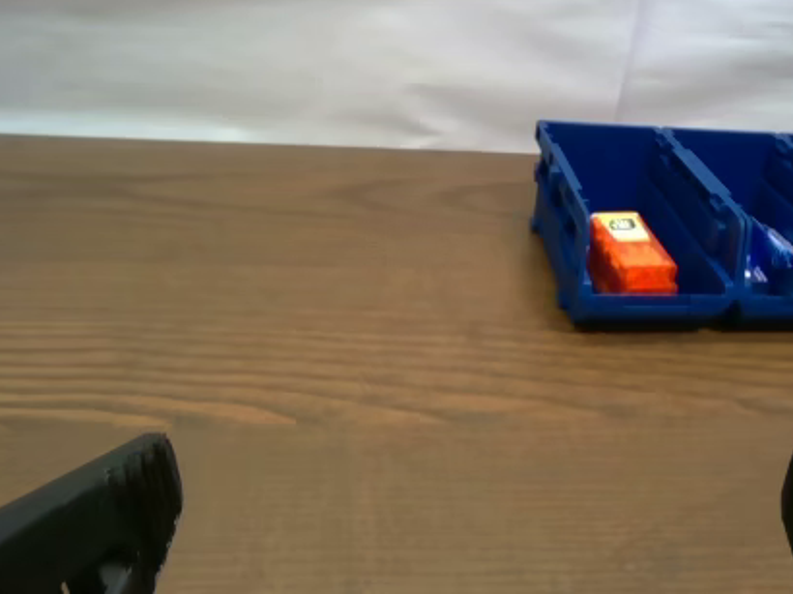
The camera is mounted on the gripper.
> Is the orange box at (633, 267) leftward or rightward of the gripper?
right
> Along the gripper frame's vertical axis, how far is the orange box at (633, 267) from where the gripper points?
down 110 mm
